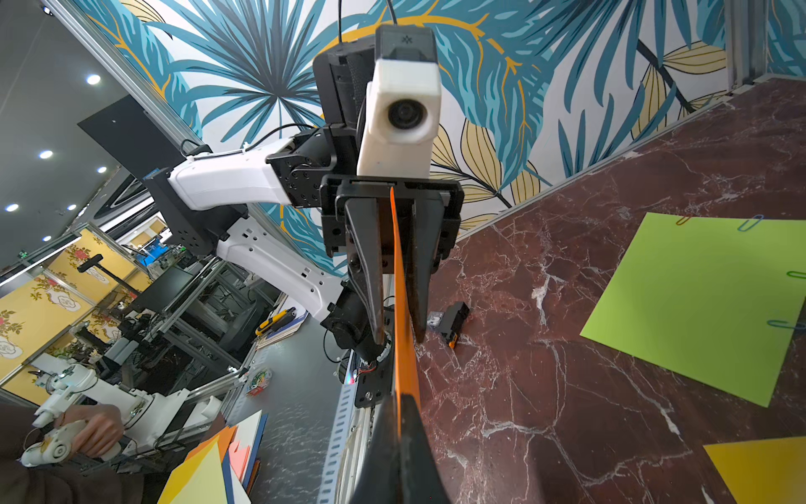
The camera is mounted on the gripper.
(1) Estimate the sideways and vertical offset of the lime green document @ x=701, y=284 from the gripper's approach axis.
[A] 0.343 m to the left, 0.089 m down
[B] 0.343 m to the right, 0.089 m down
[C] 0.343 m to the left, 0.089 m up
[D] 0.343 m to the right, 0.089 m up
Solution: B
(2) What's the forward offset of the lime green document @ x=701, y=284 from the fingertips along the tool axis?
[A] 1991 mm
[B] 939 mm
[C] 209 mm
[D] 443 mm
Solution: C
